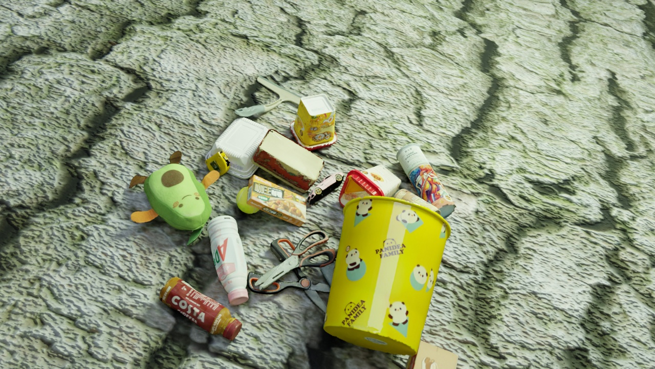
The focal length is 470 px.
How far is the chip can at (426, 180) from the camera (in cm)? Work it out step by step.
Edges: (404, 146), (447, 217)
True size across the view ≈ 21.9 cm
Apparent size = √((447 − 404)² + (217 − 146)²) = 83 px
Distance from the camera = focal length × true size / apparent size = 470 × 21.9 / 83 = 124.0 cm
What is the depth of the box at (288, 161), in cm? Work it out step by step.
Edges: (259, 144), (317, 179)
True size across the view ≈ 17.1 cm
Apparent size = √((317 − 259)² + (179 − 144)²) = 68 px
Distance from the camera = focal length × true size / apparent size = 470 × 17.1 / 68 = 118.2 cm
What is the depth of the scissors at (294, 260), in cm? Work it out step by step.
Edges: (253, 285), (336, 252)
True size across the view ≈ 19.7 cm
Apparent size = √((336 − 253)² + (285 − 252)²) = 89 px
Distance from the camera = focal length × true size / apparent size = 470 × 19.7 / 89 = 104.0 cm
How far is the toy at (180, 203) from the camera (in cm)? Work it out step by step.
Edges: (131, 179), (210, 213)
True size across the view ≈ 20.3 cm
Apparent size = √((210 − 131)² + (213 − 179)²) = 86 px
Distance from the camera = focal length × true size / apparent size = 470 × 20.3 / 86 = 110.9 cm
